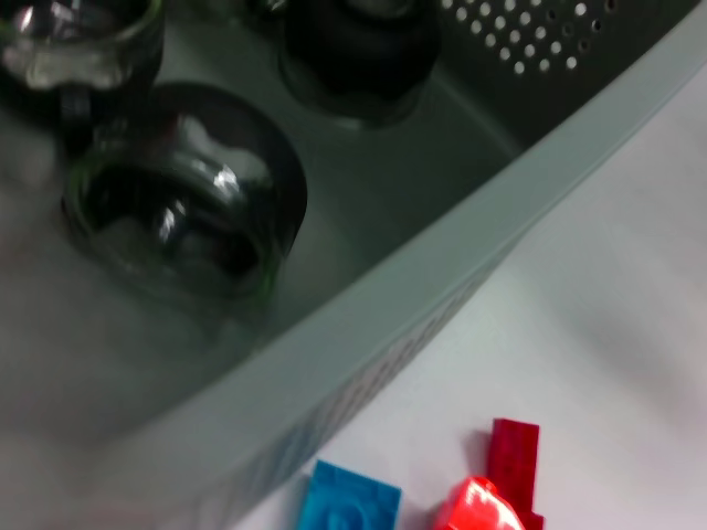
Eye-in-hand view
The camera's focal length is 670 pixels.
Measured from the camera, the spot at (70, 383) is 232 millimeters away.
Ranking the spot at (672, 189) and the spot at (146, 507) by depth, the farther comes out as the spot at (672, 189).
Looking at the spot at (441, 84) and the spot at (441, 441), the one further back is the spot at (441, 84).
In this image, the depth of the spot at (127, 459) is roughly 77 millimeters.
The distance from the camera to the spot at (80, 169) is 211 millimeters.
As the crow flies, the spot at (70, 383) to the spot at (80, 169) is 75 millimeters.
